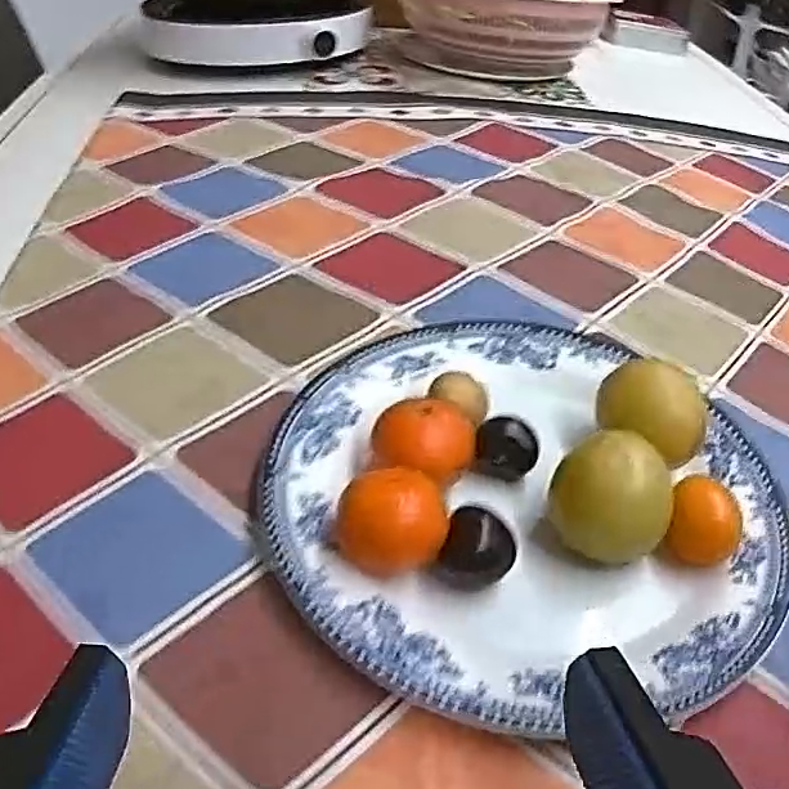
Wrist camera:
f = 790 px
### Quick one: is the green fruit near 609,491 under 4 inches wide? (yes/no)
yes

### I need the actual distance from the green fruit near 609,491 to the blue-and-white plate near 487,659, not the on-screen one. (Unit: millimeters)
roughly 74 millimeters

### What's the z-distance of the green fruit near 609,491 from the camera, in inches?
roughly 10.7 inches

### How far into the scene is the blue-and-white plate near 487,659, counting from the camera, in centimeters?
roughly 25.3 centimeters

